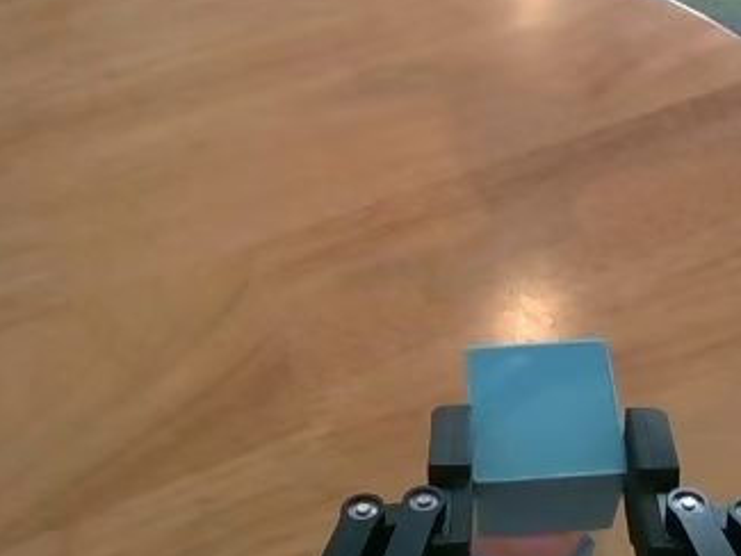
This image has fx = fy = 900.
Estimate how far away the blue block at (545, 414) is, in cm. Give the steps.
Physical span: about 3.8 cm
Edges: (541, 345), (553, 531)
Span in pixels = sqrt((553 - 541)^2 + (531 - 345)^2) = 186 px
Depth = focal length * physical span / span in pixels = 900 * 3.8 / 186 = 18.4 cm
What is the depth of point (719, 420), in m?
0.277
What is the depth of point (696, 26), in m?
0.398
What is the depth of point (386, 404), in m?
0.278
